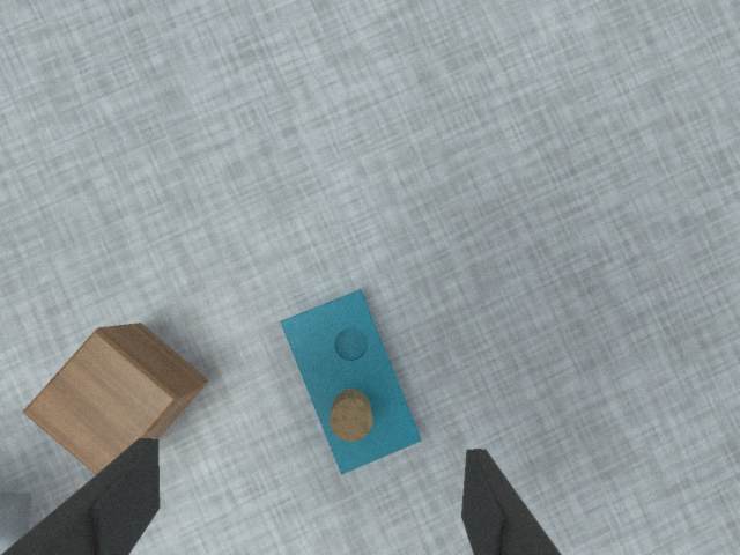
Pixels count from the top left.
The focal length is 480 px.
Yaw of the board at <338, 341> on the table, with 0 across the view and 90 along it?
68 deg.
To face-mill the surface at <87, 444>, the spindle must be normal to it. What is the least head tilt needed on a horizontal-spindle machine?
90 deg.
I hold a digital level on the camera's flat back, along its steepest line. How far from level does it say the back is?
3 deg.
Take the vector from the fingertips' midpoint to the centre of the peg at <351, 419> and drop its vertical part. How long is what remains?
1 centimeter.
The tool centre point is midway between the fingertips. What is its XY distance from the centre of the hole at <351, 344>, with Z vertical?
3 centimeters.
